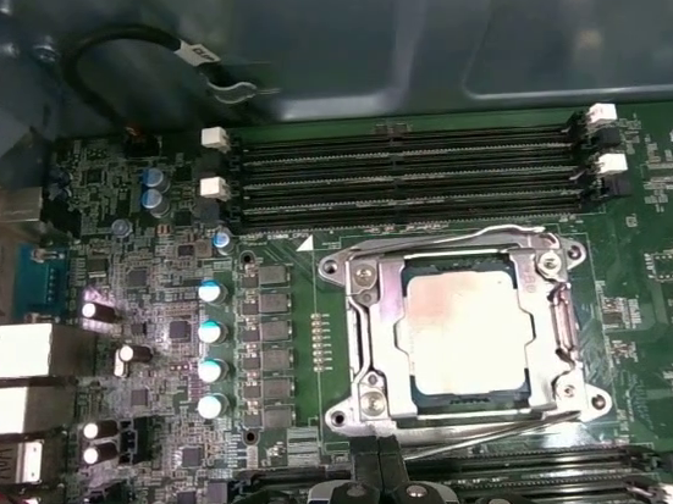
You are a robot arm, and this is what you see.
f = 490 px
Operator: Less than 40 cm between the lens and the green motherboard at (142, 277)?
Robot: yes
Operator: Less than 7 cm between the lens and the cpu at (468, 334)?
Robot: no
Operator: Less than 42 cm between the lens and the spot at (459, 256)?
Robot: yes
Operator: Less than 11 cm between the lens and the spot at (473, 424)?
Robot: no
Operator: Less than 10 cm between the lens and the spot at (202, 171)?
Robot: no
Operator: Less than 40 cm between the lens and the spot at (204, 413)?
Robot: yes
